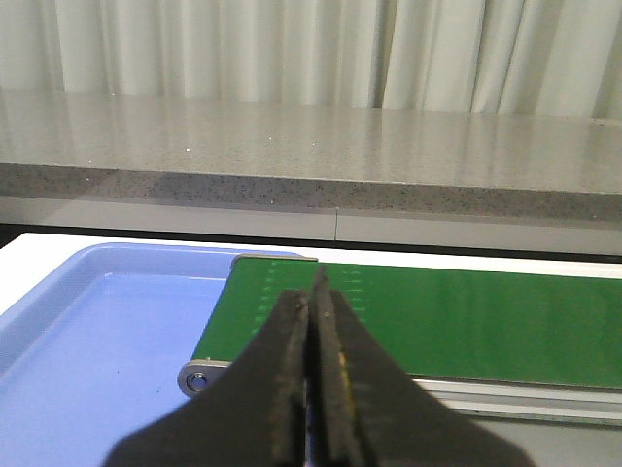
Checking: how far is the point at (x=448, y=218) from my camera right now? Use inches.
~24.2 inches
Checking: how far is the shallow light-blue plastic tray at (x=86, y=341) from my camera right now? Use inches.
~16.9 inches
Checking: how far is the point at (x=120, y=47) from my camera right now? Use inches.
~43.7 inches
Checking: how far is the point at (x=369, y=274) from my camera right now? Use inches.
~16.8 inches
Checking: how far is the point at (x=328, y=393) from my camera right now? Use inches.
~3.1 inches
